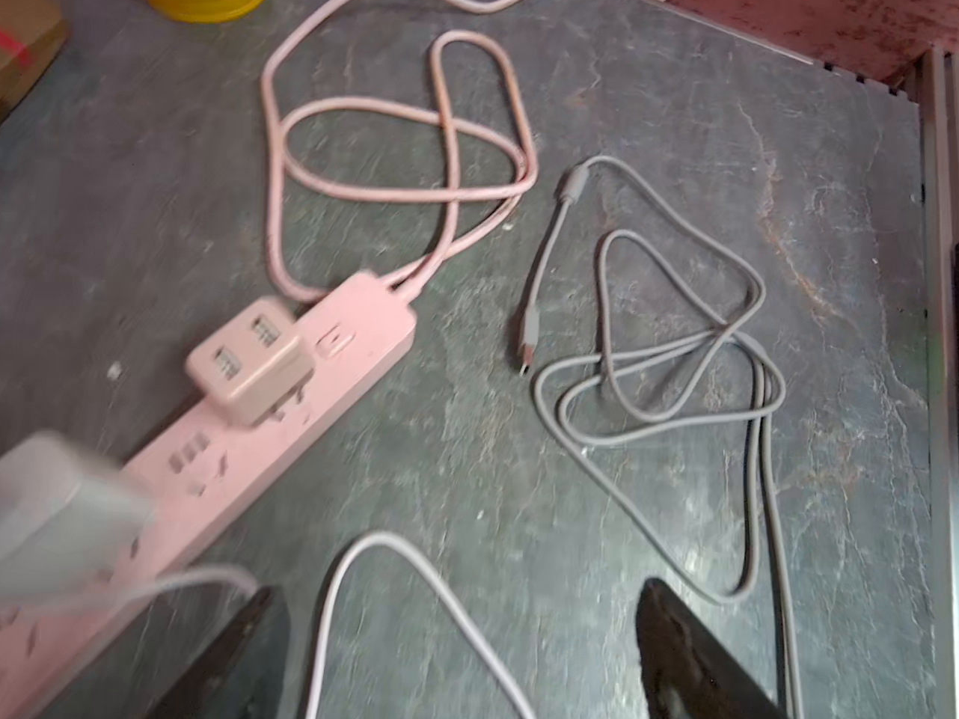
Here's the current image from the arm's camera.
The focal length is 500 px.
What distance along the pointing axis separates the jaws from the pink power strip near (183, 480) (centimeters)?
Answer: The approach depth from the fingertips to the pink power strip near (183, 480) is about 10.1 centimeters.
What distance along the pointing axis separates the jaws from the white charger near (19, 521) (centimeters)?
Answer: The approach depth from the fingertips to the white charger near (19, 521) is about 4.8 centimeters.
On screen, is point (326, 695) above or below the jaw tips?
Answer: Point (326, 695) appears below the jaw tips in the image.
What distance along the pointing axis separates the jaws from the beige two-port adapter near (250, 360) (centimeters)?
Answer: The approach depth from the fingertips to the beige two-port adapter near (250, 360) is about 10.6 centimeters.
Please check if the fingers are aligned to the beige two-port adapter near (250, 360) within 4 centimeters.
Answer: Nope
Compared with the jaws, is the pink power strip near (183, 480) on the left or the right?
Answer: To center on the pink power strip near (183, 480), the arm must translate left.
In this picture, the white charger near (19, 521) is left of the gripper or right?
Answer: Relative to the gripper, the white charger near (19, 521) is on the left.
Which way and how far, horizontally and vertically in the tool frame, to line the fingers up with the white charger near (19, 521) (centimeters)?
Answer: To line the gripper up with the white charger near (19, 521) in its own frame, it should move 13.4 centimeters to the left and 3.2 centimeters down.
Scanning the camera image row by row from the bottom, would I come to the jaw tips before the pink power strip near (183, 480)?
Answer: Yep.
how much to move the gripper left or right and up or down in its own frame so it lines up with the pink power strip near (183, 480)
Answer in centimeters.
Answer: Aligning the claw with the pink power strip near (183, 480) in the gripper frame takes 11.8 centimeters to the left and 6.7 centimeters down.
